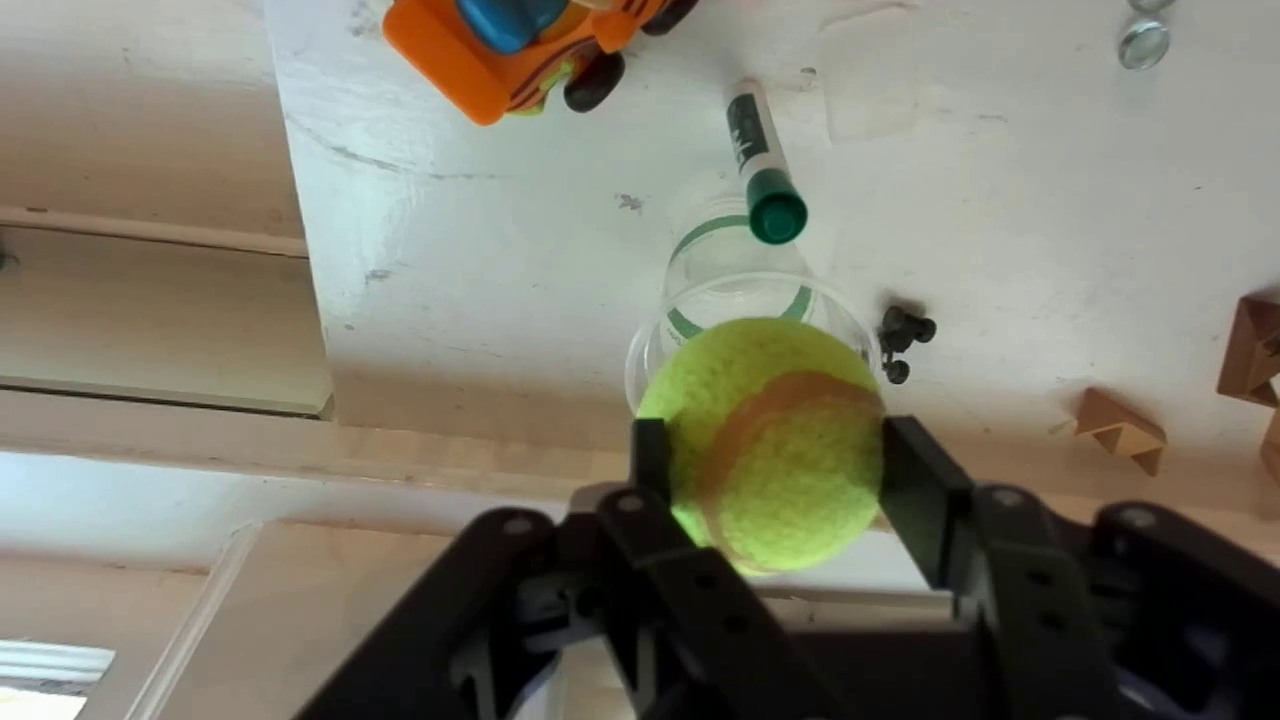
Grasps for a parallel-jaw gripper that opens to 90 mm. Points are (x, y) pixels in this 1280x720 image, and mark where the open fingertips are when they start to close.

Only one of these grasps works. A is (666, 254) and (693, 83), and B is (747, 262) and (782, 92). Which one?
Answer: B

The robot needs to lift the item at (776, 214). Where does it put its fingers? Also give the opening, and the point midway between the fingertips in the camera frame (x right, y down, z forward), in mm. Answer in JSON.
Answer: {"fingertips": [[712, 202], [826, 162]], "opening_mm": 39, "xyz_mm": [41, -61, 246]}

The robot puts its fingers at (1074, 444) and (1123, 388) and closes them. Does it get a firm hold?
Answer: Yes

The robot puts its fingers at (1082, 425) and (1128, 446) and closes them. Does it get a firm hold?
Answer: No

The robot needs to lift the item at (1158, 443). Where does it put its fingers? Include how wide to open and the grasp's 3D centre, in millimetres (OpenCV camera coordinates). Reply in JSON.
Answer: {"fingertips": [[1087, 451], [1151, 400]], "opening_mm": 44, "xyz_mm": [270, 35, 418]}

